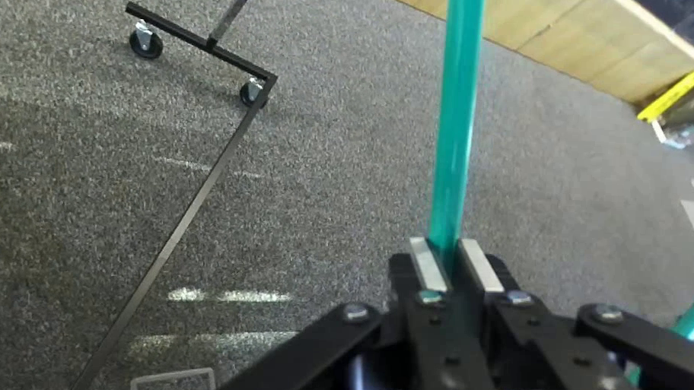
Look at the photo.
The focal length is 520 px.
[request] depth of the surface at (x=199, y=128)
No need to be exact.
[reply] about 168 cm
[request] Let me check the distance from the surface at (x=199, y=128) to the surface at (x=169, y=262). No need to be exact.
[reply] about 48 cm
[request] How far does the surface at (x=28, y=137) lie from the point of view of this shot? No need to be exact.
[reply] about 132 cm
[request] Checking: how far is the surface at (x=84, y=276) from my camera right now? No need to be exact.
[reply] about 126 cm
